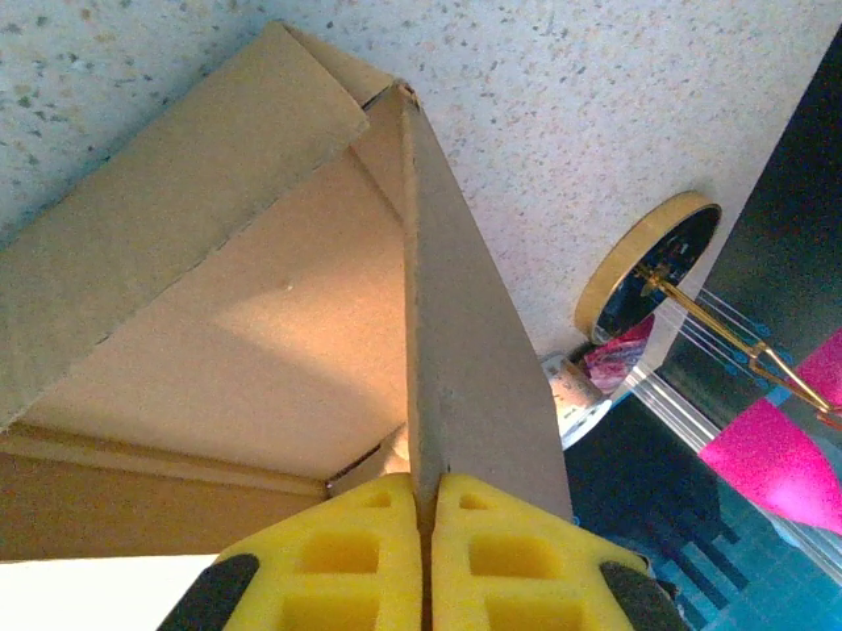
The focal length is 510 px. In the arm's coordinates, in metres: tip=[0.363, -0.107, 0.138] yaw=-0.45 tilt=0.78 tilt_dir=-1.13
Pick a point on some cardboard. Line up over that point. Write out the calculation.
Cardboard: pixel (267, 289)
Where the gripper would land: (175, 163)
Offset right in the picture ~ 0.009 m
Offset up in the picture ~ -0.056 m
Picture right, in the arm's axes = (cos(yaw), sin(yaw)) = (cos(-0.45), sin(-0.45)) = (0.900, -0.435)
Picture up, in the arm's axes = (-sin(yaw), cos(yaw)) = (0.435, 0.900)
Move = offset right * picture right + offset up * picture up = 0.009 * (0.900, -0.435) + (-0.056) * (0.435, 0.900) = (-0.016, -0.054) m
New position = tip + move = (0.363, -0.107) + (-0.016, -0.054) = (0.347, -0.161) m
Length of the move = sqrt((-0.016)**2 + (-0.054)**2) = 0.056 m
Already lined up (within 0.02 m)? 0.056 >= 0.02, so no
